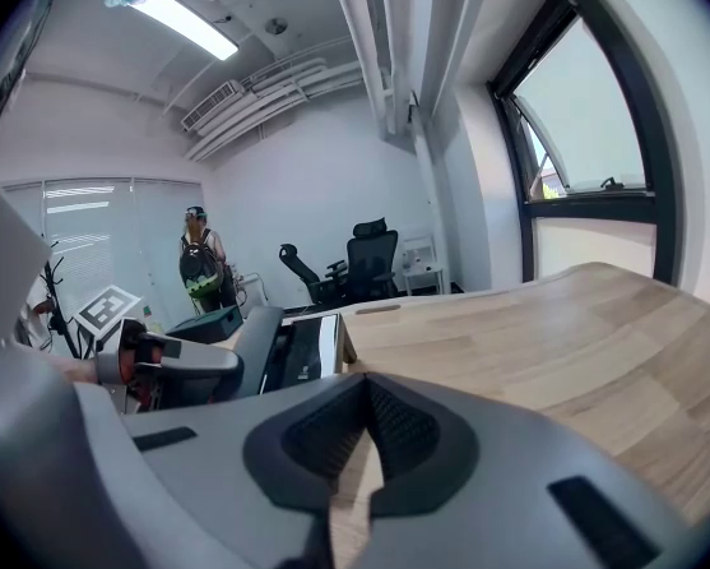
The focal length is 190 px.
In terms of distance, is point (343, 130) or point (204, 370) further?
point (343, 130)

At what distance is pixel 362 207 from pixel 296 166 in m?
1.016

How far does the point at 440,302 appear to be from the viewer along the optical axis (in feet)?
1.342

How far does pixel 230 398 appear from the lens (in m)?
0.155

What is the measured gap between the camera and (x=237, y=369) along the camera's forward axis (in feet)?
0.549

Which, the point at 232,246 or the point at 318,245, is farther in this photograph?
the point at 232,246

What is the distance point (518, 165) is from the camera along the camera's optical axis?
811mm

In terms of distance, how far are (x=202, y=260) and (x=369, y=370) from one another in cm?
171.4

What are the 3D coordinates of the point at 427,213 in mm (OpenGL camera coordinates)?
(810, 795, -1987)

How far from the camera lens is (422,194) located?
6.383 feet

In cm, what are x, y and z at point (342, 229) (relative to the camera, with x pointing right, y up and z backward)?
(-15.7, 66.7, -225.8)

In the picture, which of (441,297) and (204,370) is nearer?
(204,370)

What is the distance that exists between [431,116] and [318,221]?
1.699m

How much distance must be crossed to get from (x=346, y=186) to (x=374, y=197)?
356 millimetres

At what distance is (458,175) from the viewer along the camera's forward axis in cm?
126.5

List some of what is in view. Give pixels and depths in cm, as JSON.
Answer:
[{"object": "person", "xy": [196, 260], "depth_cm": 133.2}]

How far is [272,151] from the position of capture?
2.143 meters

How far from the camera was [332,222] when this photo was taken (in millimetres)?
2260
